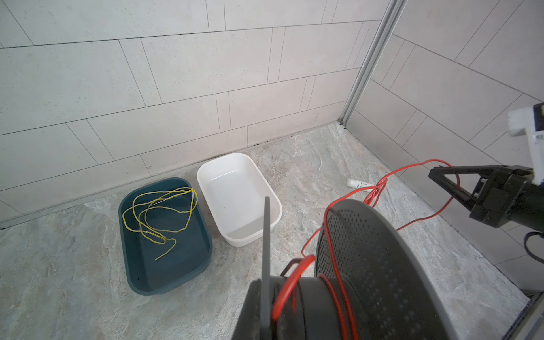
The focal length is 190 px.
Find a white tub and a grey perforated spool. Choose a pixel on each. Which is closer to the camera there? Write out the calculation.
White tub: pixel (235, 187), depth: about 57.0 cm
Grey perforated spool: pixel (382, 271), depth: about 9.3 cm
Compare the depths: 9.3 < 57.0
Closer to the camera: grey perforated spool
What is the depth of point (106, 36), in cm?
34.5
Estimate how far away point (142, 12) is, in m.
0.34
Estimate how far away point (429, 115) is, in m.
0.59
